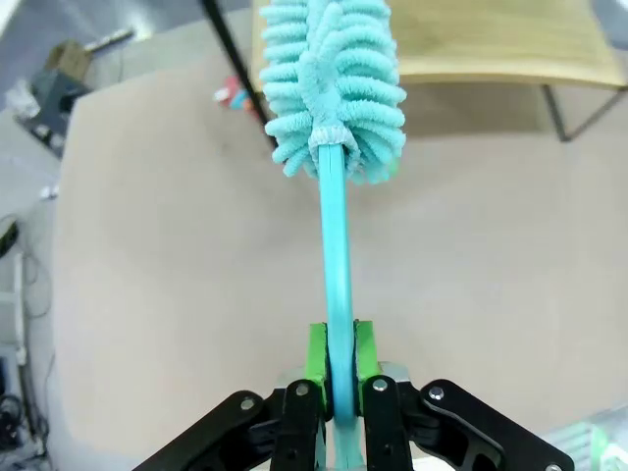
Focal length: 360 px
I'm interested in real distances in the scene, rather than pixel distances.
How far is point (187, 88) away from point (30, 196)?
=> approximately 175.2 cm
depth from camera for point (30, 196)
=> approximately 152.7 cm
What is the distance between the camera and point (187, 88)?
=> approximately 48.7 cm
